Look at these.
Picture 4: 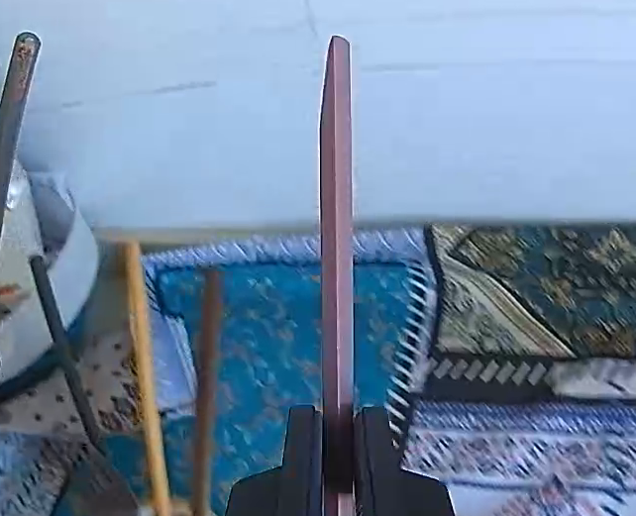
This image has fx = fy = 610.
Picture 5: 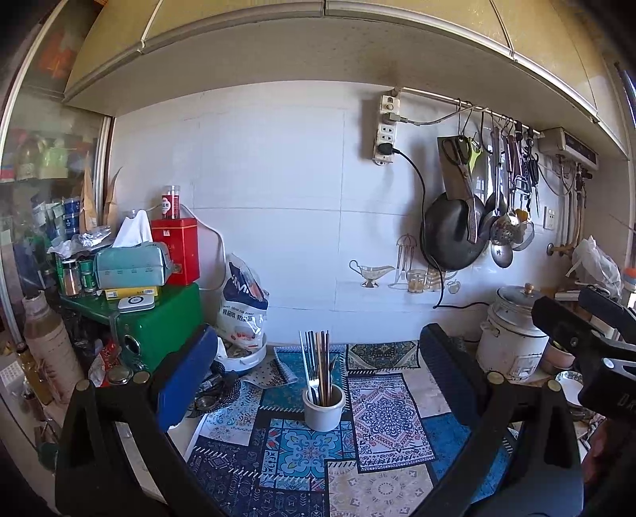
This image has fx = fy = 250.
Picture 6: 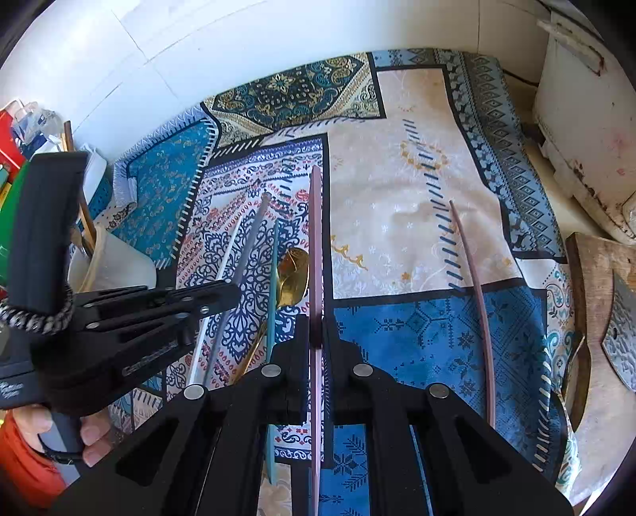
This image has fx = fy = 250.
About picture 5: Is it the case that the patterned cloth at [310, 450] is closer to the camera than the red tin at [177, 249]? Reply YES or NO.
YES
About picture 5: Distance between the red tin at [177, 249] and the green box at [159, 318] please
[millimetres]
Somewhere around 216 millimeters.
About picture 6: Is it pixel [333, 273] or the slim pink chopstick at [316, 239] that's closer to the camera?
The closer one is the slim pink chopstick at [316, 239].
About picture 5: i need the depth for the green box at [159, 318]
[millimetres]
Estimated at 463 millimeters.
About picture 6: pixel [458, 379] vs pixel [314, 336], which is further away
Pixel [458, 379], it's more distant.
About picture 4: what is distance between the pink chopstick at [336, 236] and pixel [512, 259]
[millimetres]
Around 279 millimeters, point to point.
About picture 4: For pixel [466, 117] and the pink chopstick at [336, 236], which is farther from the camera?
pixel [466, 117]
